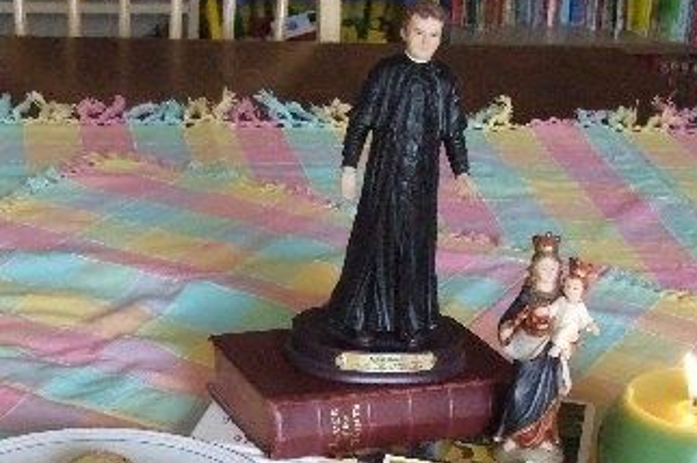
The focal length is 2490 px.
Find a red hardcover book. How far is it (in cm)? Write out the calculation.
Location: (349, 405)
Endpoints: (211, 392), (501, 405)
Span in the image = √((501 - 211)² + (405 - 392)²) = 290 px
True span ≈ 19.3 cm
Depth = focal length · true span / span in the image = 2490 · 19.3 / 290 = 165.7 cm
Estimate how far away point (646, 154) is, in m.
2.322
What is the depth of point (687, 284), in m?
1.997
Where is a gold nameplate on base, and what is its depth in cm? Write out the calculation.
Location: (384, 362)
Endpoints: (336, 362), (434, 362)
Span in the image = 434 - 336 = 98 px
True span ≈ 6.5 cm
Depth = focal length · true span / span in the image = 2490 · 6.5 / 98 = 165.2 cm
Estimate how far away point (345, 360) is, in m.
1.650
